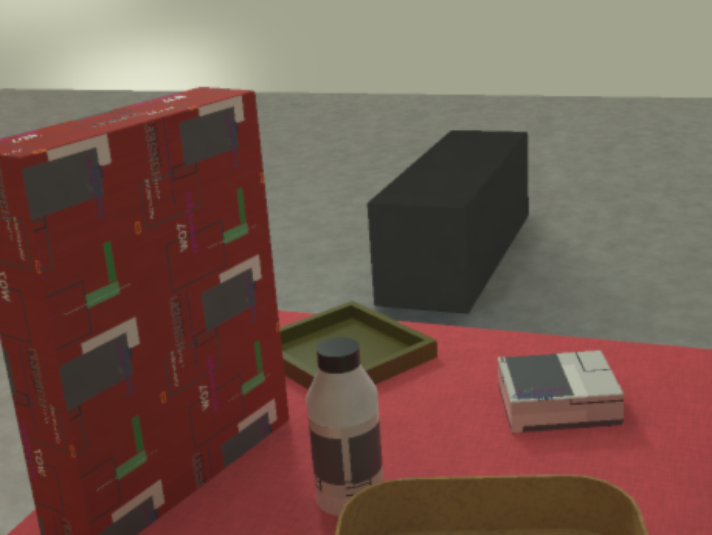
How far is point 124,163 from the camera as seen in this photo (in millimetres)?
609

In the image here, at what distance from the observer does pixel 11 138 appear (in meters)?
0.59

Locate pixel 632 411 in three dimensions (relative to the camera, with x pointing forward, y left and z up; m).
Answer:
(0.769, -0.230, -0.120)

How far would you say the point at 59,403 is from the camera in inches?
23.88

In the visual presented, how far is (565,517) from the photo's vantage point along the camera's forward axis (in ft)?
2.07

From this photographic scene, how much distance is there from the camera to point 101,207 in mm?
599

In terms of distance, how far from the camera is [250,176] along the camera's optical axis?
0.71 metres

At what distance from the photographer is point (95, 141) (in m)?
0.59

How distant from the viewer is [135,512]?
670mm

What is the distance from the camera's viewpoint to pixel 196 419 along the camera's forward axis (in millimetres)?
705

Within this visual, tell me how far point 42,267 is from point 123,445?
147mm

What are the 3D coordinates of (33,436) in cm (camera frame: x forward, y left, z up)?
(63.8, 21.2, -11.1)

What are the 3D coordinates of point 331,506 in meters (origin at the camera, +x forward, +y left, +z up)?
(0.674, 0.017, -0.169)
